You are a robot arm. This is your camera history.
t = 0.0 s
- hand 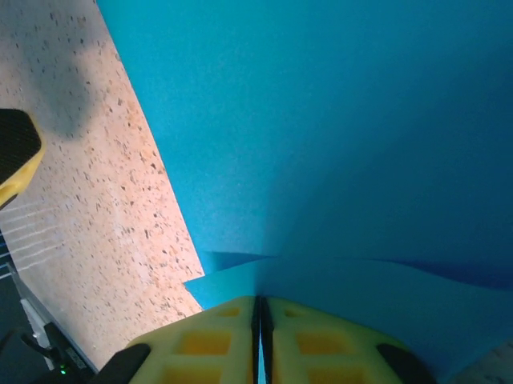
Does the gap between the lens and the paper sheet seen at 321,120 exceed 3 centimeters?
yep
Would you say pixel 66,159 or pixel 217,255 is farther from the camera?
Probably pixel 66,159.
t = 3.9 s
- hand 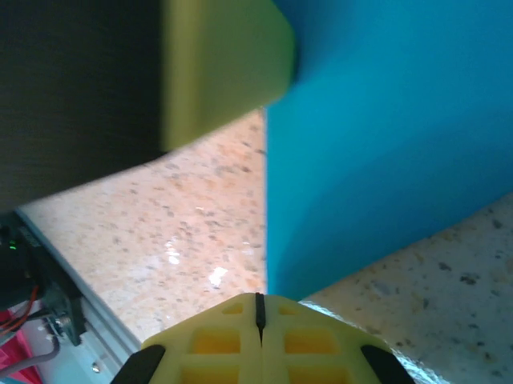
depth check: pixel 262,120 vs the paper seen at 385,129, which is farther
It would be pixel 262,120.
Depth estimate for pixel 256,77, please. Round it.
Roughly 6 centimeters.
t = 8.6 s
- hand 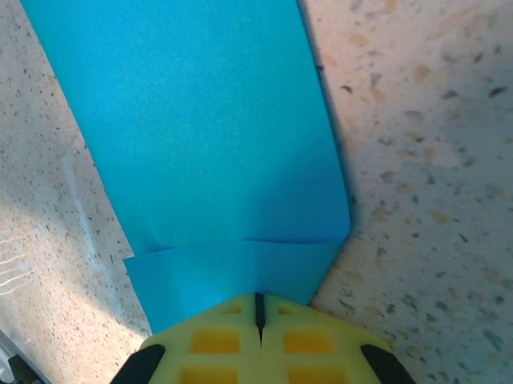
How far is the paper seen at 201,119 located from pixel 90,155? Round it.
The distance is about 7 centimeters.
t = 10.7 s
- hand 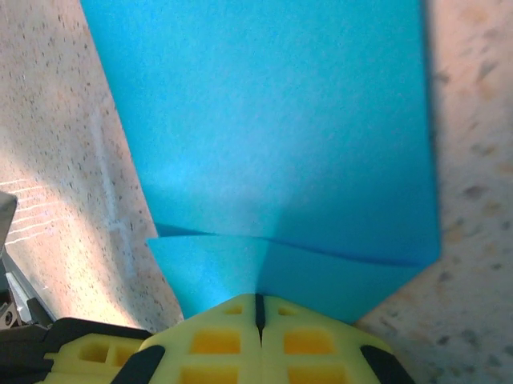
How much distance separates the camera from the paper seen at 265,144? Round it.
Its depth is about 8 centimeters.
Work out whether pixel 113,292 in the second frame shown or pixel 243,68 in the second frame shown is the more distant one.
Pixel 113,292 in the second frame shown is farther.
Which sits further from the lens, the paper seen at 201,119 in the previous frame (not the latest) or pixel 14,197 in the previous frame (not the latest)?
The farther one is pixel 14,197 in the previous frame (not the latest).
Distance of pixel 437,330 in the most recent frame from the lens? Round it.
Looks like 6 centimeters.
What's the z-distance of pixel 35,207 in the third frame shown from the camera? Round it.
19 centimeters from the camera.
